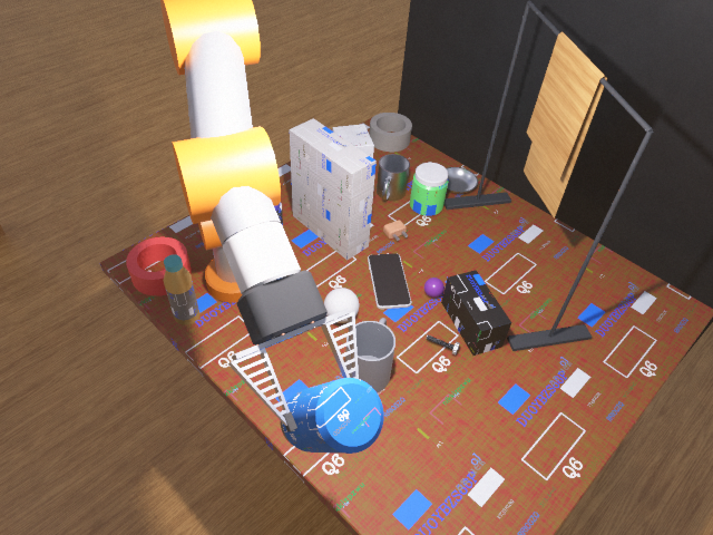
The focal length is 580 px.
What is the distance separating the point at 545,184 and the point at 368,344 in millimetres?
438

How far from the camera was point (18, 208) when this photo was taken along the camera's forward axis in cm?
226.6

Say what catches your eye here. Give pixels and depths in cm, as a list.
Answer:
- phone (389,281): 118.3 cm
- ball (433,288): 114.2 cm
- box (476,312): 104.9 cm
- jar (335,417): 53.0 cm

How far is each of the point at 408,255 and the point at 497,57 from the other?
0.532 metres

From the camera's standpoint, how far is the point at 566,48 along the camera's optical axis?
0.928 m

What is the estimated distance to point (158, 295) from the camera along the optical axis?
1139mm

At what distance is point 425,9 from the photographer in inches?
57.01

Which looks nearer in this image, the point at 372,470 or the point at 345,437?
the point at 345,437

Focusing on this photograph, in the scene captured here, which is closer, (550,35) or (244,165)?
(244,165)

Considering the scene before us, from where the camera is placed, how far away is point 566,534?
1.528m

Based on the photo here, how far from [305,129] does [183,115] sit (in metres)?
1.815

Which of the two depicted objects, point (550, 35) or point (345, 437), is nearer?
point (345, 437)

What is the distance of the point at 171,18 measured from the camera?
2.063 feet

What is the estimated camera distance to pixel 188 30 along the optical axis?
0.636m

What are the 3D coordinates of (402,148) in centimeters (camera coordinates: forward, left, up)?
(150.2, -11.9, 30.5)

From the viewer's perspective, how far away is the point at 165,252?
3.891 ft

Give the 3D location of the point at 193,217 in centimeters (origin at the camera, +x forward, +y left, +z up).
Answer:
(59.9, 16.8, 5.1)

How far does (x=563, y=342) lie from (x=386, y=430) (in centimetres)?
38.9
